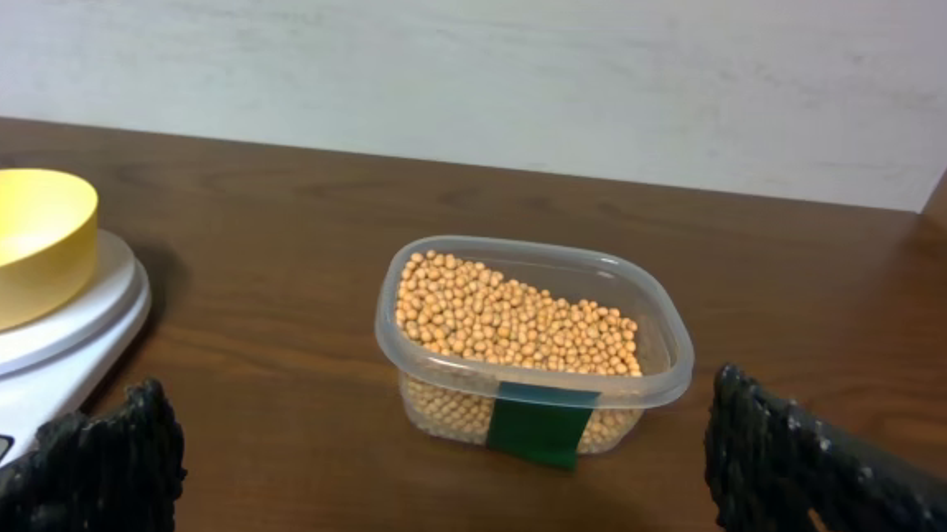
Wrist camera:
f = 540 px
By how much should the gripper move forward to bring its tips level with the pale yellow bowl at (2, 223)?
Looks like 23.0 cm.
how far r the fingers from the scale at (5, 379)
My estimate: 28.2 cm.
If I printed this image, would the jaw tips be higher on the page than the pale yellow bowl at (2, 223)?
No.
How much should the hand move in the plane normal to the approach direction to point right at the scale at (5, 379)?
Go 21.9 cm to the left and 10.5 cm down.
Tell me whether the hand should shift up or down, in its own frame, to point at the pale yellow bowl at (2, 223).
You'd move down.
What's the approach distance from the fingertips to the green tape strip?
It's 13.4 cm.
